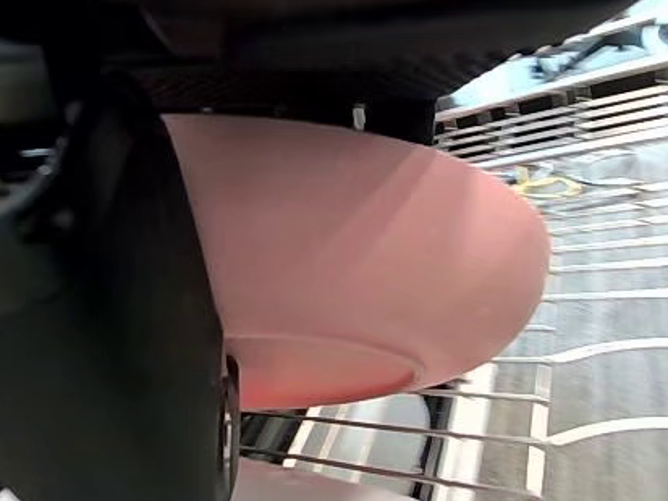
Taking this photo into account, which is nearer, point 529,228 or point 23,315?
point 23,315

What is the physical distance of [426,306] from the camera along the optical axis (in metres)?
0.095

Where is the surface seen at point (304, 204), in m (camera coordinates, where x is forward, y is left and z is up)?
(0.082, 0.005, 0.008)

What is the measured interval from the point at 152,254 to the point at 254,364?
0.153 ft

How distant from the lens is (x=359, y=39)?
55 mm

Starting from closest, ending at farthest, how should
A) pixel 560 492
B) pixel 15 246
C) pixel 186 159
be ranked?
1. pixel 15 246
2. pixel 186 159
3. pixel 560 492

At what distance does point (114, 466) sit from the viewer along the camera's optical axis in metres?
0.064

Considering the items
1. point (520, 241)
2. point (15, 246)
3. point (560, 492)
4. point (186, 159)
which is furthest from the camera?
point (560, 492)

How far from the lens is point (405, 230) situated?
88mm

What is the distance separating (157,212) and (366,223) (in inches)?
1.46

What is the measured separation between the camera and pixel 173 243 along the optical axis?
2.61 inches

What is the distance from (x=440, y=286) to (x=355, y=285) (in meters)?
0.018

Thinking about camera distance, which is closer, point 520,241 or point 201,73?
point 201,73

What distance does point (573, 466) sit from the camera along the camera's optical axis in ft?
0.803

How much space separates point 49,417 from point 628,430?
266 mm

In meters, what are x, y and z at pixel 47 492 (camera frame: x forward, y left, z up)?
(0.064, 0.039, -0.033)

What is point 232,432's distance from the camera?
0.085 m

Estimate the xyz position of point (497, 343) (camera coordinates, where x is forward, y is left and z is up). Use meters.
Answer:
(0.107, -0.034, -0.019)

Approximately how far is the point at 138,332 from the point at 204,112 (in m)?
0.040

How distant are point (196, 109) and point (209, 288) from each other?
30mm

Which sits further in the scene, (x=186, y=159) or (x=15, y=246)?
(x=186, y=159)

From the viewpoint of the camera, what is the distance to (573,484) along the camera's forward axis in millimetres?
239

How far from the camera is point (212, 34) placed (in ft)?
0.176
